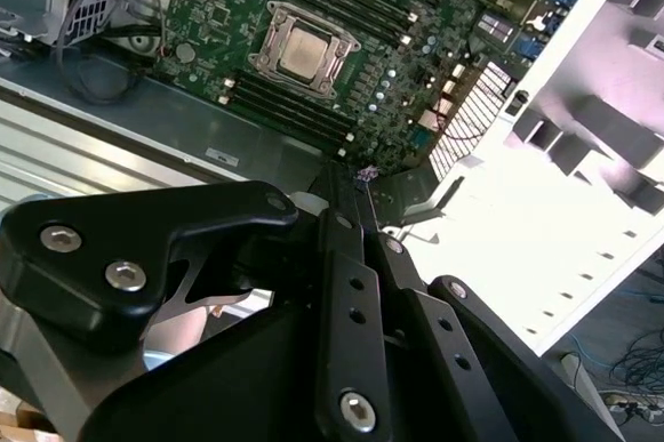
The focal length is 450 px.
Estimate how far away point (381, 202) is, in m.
0.475
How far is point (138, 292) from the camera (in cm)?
7.1
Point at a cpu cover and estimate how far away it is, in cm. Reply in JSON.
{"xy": [268, 54], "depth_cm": 47.2}
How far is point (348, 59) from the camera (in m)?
0.474
